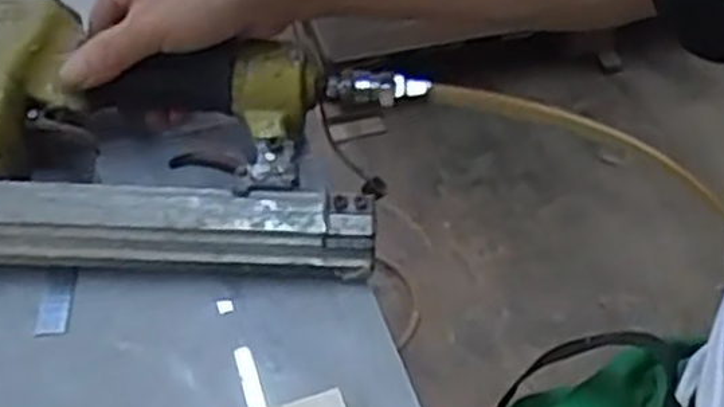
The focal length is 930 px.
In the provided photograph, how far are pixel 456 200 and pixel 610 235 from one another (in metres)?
0.232

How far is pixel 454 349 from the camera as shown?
120.9 cm

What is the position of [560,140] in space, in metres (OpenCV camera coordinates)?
(0.298, -0.094, 1.383)

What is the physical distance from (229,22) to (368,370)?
183mm

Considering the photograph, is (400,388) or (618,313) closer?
(400,388)

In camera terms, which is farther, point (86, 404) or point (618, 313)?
point (618, 313)

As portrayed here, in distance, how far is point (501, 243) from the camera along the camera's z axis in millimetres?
1366

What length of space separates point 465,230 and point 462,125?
6.09 inches

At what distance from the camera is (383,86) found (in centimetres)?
50.3

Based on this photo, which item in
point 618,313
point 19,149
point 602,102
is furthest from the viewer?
point 602,102

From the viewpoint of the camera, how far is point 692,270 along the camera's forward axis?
1.294 meters

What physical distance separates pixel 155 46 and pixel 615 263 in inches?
37.27

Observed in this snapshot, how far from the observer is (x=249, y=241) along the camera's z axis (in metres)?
0.453

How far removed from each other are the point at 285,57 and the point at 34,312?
17.3 centimetres

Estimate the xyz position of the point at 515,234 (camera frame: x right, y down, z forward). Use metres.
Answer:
(0.228, 0.046, 1.384)

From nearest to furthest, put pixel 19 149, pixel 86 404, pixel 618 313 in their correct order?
pixel 86 404 → pixel 19 149 → pixel 618 313

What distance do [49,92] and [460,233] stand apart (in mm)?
942

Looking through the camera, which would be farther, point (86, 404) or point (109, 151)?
point (109, 151)

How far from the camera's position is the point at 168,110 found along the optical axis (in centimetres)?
52.4

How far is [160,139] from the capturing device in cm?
52.8

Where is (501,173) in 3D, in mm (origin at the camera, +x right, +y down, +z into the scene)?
(209, -44, 1389)

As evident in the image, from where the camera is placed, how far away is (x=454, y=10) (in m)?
0.459

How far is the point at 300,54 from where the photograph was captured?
48.7 cm
